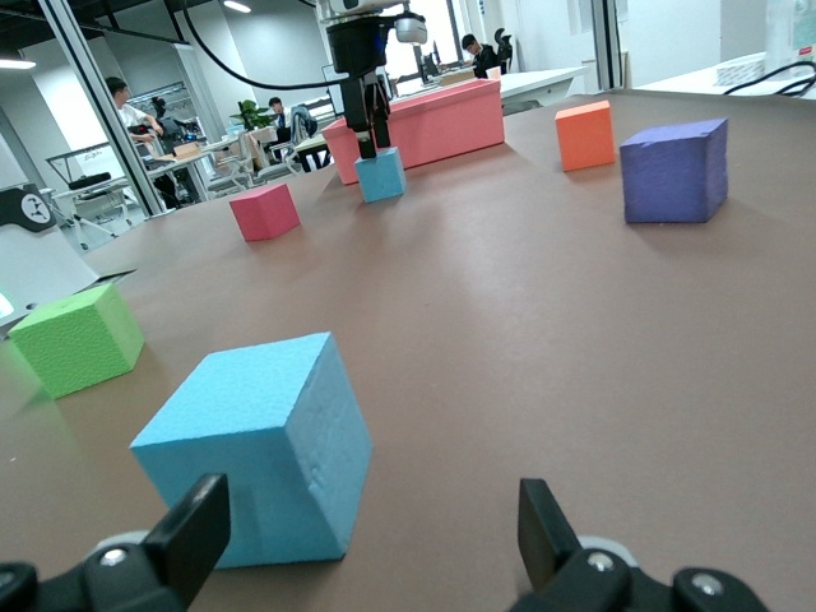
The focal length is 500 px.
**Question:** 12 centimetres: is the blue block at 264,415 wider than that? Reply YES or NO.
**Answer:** NO

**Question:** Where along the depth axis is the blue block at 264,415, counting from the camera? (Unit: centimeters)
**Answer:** 16.1

